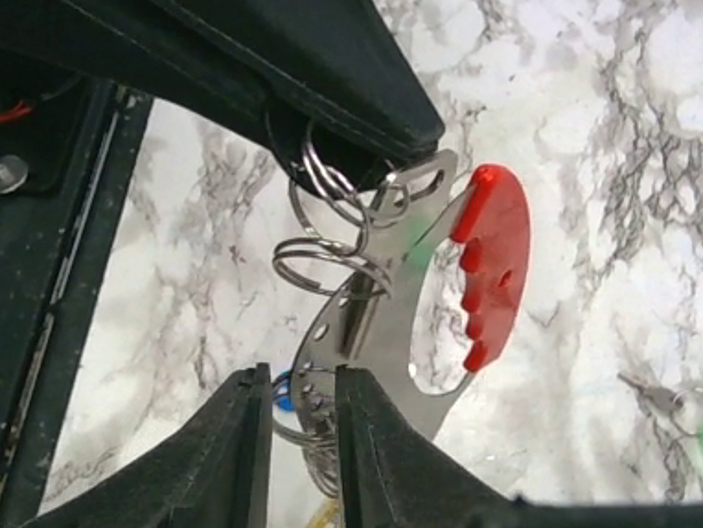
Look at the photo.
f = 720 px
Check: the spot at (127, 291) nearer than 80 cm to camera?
yes

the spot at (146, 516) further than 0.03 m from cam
yes

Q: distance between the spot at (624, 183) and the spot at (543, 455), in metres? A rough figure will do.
0.18 m

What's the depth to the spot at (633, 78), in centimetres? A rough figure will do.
48 cm

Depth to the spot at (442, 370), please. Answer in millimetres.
374 mm

